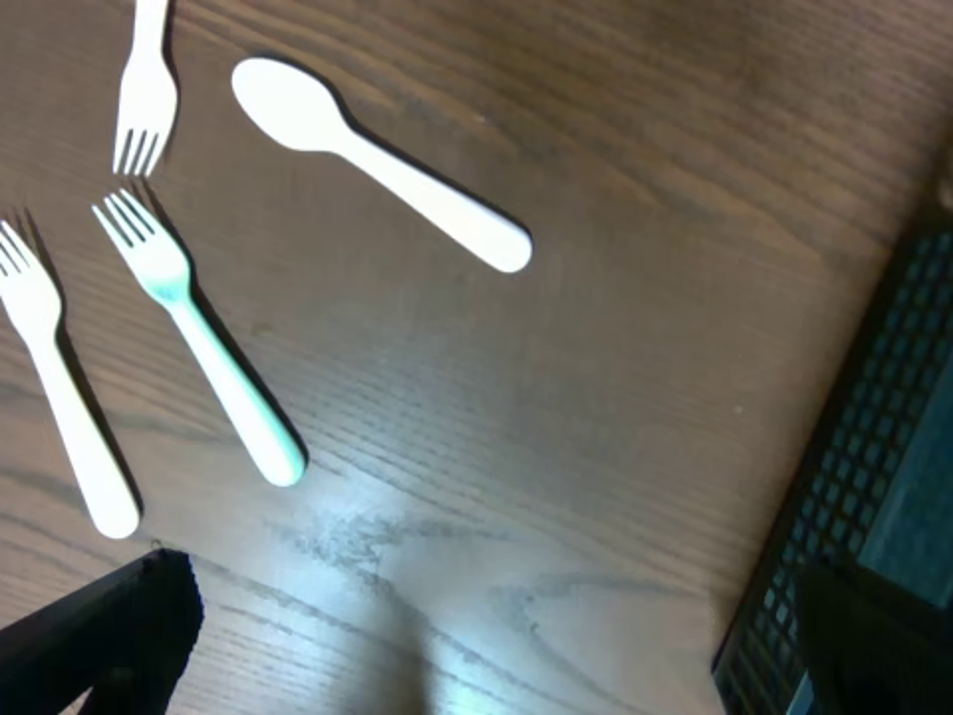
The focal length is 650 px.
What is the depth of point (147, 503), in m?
0.328
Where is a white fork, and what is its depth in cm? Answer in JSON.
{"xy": [22, 281], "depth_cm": 31.2}
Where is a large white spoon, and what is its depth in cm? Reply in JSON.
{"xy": [288, 102], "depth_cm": 30.4}
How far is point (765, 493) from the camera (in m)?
0.333
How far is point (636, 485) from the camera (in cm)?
33.1
